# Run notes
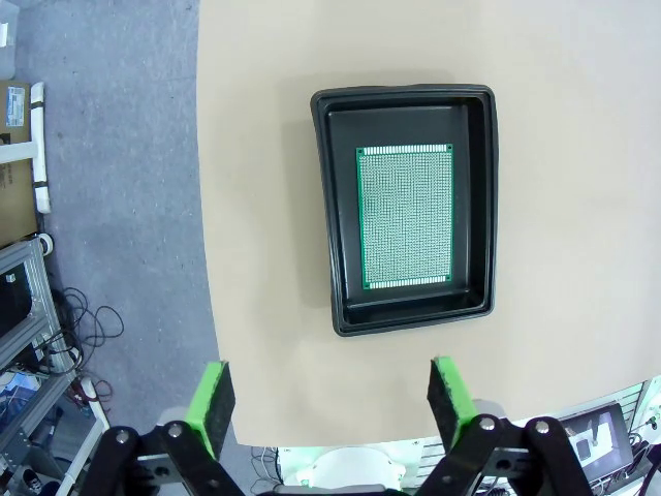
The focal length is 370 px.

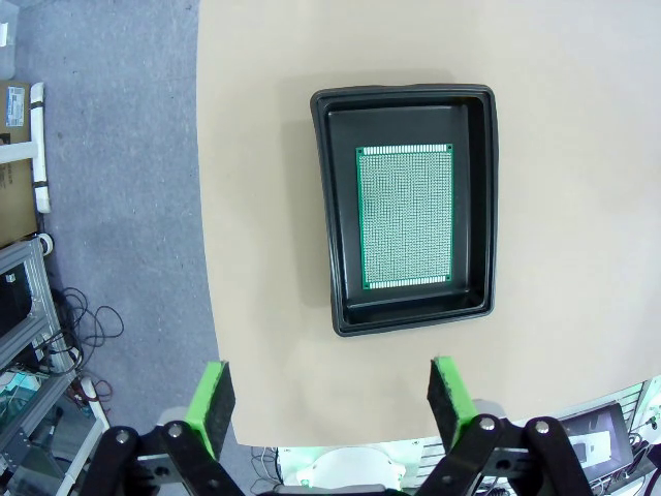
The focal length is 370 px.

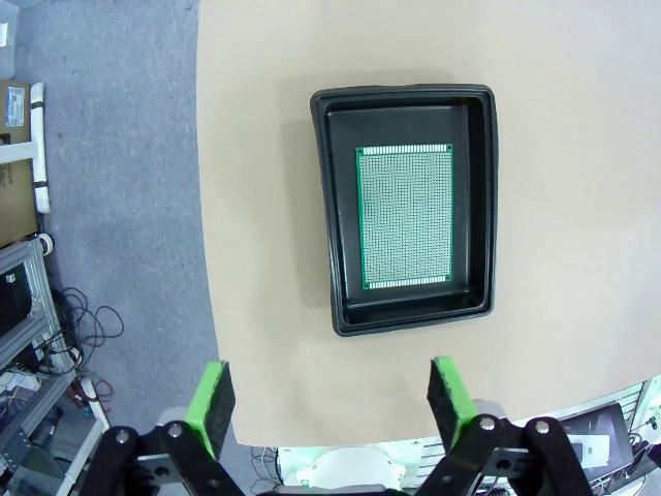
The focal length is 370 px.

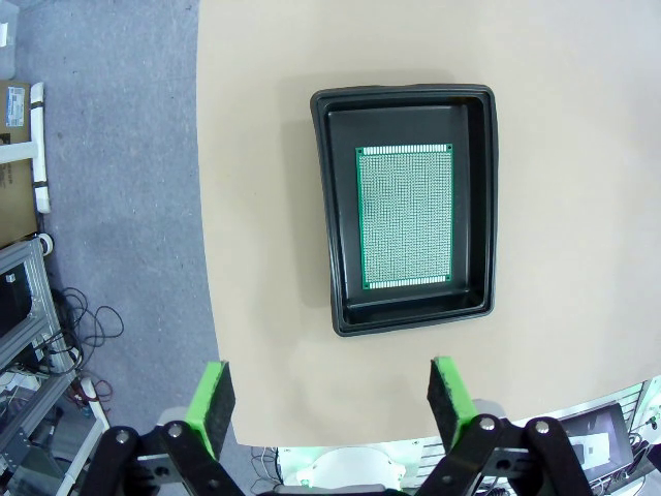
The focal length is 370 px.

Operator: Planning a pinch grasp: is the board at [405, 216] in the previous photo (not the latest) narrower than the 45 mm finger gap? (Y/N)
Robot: N
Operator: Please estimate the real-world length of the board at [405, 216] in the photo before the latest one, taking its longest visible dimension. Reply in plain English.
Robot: End to end, the board at [405, 216] in the photo before the latest one spans about 119 mm.
